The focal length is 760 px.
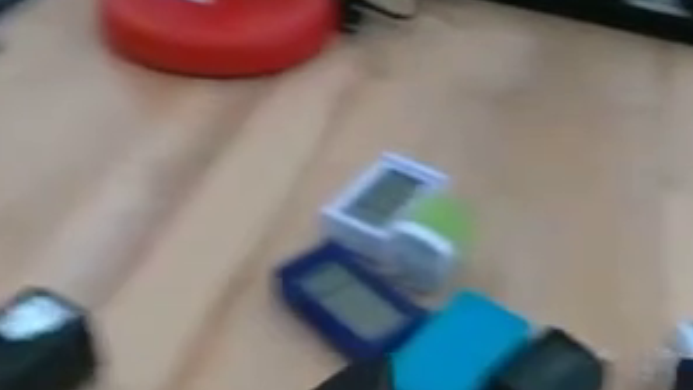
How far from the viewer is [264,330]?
31.3 cm

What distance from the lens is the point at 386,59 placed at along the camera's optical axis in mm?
508

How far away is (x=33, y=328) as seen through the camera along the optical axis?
267mm

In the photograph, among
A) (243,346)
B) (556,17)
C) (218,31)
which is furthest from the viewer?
(556,17)

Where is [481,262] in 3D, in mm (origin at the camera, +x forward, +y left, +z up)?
(353, -64, -32)

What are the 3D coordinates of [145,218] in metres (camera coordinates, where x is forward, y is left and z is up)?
(0.365, 0.090, -0.012)

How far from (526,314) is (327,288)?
0.09m

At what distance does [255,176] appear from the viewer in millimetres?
397

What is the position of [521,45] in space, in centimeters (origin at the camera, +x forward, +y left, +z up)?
(54.0, -12.6, 10.6)

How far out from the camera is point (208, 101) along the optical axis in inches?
17.81

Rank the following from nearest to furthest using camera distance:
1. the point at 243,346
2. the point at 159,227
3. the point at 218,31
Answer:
the point at 243,346 < the point at 159,227 < the point at 218,31

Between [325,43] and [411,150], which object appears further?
[325,43]

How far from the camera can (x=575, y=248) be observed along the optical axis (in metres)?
0.36

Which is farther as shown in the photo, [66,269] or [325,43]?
[325,43]

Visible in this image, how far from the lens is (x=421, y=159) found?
419 millimetres

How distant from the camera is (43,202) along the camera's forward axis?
37.2cm

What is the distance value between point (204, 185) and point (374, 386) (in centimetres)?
30.8

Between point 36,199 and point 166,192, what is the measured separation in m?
0.06

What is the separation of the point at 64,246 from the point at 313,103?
0.554 ft

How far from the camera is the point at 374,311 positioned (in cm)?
30.4

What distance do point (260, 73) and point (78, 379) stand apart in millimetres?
247

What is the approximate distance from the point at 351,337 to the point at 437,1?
364 mm

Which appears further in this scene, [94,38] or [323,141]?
[94,38]
